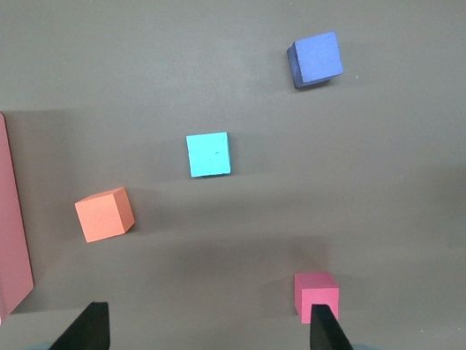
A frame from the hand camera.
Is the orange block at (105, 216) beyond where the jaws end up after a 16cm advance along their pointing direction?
Yes.

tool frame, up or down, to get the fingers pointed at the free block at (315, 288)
Move the gripper down.

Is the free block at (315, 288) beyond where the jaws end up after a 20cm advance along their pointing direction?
Yes.

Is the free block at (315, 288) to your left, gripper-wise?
No.

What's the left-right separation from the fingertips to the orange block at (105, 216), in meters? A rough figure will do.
My estimate is 0.18m left.

